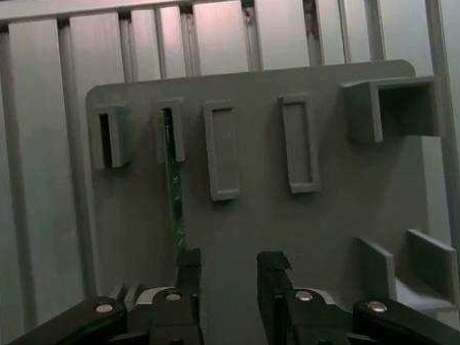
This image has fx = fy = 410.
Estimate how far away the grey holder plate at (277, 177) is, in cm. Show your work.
Actual size ≈ 20.4 cm
Edges: (99, 224), (426, 195)
Size in pixels = √((426 − 99)² + (224 − 195)²) = 328 px
Depth = focal length × actual size / size in pixels = 410 × 20.4 / 328 = 25.5 cm
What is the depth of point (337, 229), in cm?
24.9
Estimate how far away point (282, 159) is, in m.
0.249
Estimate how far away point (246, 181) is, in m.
0.249
